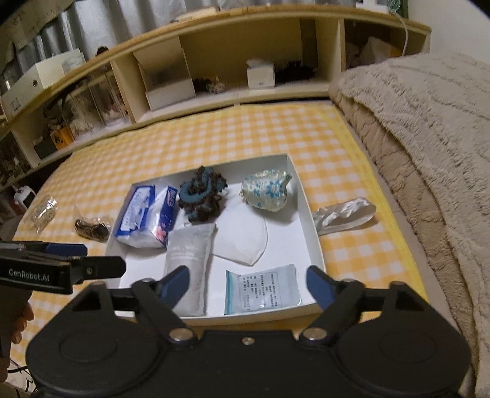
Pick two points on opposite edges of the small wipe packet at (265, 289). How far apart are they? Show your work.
Physical span ≈ 9.4 cm
Endpoints: (225, 293), (298, 286)
Apparent span = √((298 − 225)² + (293 − 286)²) = 73 px
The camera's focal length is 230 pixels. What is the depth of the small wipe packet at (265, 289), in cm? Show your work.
Depth = focal length × physical span ÷ apparent span = 230 × 9.4 ÷ 73 = 29.6 cm
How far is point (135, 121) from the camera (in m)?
0.671
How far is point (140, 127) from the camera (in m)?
0.682
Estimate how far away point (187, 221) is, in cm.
38.3
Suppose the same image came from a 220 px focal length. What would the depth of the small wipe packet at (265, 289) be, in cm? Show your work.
Depth = focal length × physical span ÷ apparent span = 220 × 9.4 ÷ 73 = 28.3 cm
